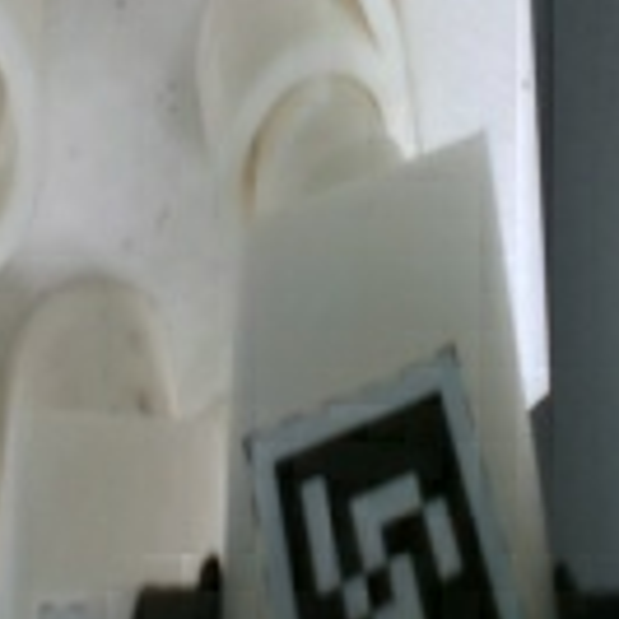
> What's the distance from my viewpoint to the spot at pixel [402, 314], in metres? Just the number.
0.081
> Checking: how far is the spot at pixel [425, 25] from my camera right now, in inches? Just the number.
4.6
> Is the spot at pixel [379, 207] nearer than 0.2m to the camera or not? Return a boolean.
true
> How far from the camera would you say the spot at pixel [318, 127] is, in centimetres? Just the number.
10.7
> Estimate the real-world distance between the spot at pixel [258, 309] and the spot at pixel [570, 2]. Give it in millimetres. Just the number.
104
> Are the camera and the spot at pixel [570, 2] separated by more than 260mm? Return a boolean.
false
